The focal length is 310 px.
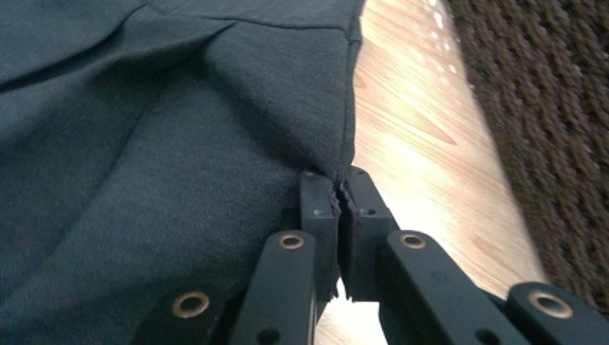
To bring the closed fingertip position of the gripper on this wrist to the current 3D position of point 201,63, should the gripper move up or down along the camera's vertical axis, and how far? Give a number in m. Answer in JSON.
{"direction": "up", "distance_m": 0.066}

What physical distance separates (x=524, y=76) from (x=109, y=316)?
0.807 feet

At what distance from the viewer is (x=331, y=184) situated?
0.110m

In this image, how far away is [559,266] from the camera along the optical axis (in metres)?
0.178

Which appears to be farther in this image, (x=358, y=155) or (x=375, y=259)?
(x=358, y=155)

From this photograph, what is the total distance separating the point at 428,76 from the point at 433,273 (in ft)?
0.637

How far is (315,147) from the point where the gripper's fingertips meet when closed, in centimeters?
2.4

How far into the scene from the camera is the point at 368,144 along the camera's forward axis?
195 mm

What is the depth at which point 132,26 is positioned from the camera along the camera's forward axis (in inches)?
7.04

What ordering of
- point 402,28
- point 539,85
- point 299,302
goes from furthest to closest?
point 402,28
point 539,85
point 299,302

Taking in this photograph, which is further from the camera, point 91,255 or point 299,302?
point 91,255

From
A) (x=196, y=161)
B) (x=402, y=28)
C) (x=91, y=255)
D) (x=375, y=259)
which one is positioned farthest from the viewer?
(x=402, y=28)

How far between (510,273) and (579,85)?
110mm

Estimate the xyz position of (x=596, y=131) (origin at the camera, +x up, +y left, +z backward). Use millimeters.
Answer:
(20, -146, -154)

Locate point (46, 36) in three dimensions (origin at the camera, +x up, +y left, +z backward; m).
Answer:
(0.075, 0.142, -0.171)

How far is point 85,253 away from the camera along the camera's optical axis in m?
0.124

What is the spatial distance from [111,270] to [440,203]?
0.175 m

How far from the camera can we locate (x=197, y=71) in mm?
173

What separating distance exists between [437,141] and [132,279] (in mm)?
187

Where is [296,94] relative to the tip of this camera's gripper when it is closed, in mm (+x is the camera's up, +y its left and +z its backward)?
(43, 12, -33)

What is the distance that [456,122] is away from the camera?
21.3 centimetres

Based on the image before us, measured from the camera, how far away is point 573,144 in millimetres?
165

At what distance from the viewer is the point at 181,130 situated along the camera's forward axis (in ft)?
0.537

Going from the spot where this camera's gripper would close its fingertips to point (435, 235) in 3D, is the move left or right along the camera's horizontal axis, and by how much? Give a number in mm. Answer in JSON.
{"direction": "right", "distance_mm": 69}

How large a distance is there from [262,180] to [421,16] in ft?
0.637

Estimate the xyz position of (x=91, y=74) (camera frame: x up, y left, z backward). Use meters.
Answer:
(0.051, 0.111, -0.161)

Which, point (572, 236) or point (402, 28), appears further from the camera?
point (402, 28)
